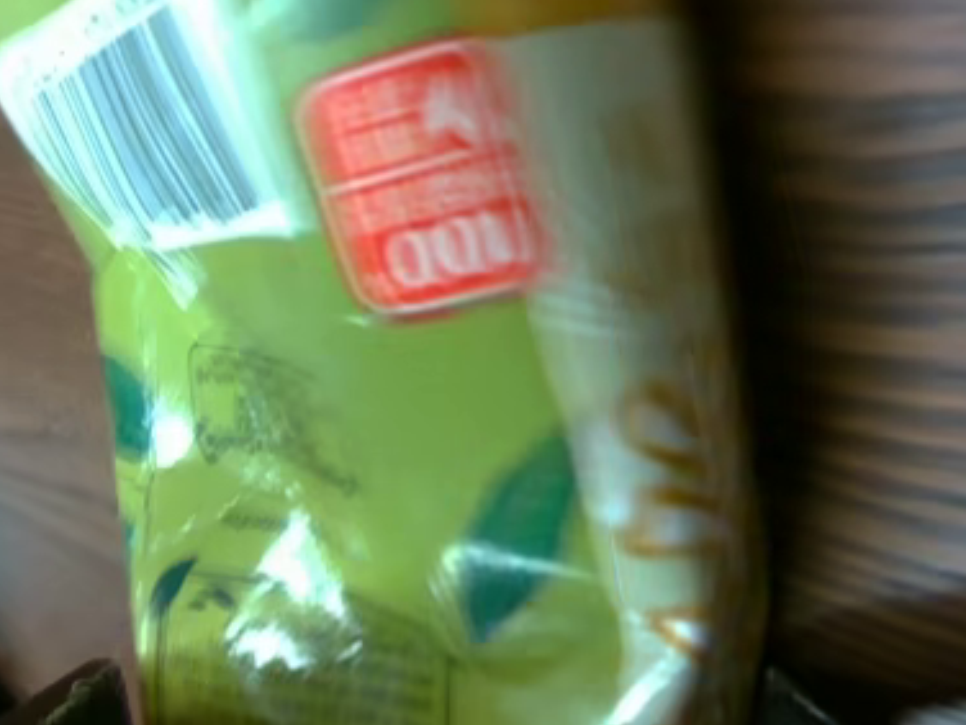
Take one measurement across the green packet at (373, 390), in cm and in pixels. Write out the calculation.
Real size ≈ 6.1 cm
Edge pixels: (117, 426), (728, 341)
Apparent size = √((728 - 117)² + (426 - 341)²) = 617 px
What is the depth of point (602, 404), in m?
0.069
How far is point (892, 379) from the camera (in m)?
0.079
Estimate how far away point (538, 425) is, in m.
0.070
